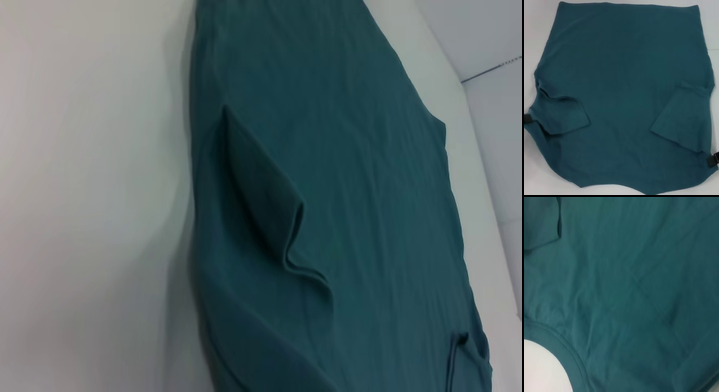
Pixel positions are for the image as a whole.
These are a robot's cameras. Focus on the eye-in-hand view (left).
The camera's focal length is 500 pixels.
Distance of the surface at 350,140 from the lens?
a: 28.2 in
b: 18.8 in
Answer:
b
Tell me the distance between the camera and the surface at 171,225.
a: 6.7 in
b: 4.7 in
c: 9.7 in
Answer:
c
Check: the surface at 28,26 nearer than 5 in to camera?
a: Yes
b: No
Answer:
b
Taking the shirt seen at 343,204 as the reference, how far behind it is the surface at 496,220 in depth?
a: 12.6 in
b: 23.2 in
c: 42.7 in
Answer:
b
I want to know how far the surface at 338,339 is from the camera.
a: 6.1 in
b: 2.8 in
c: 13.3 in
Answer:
c
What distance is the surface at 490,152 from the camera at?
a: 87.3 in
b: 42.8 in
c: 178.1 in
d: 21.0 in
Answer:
b
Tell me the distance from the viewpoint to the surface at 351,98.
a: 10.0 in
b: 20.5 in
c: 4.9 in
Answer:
b
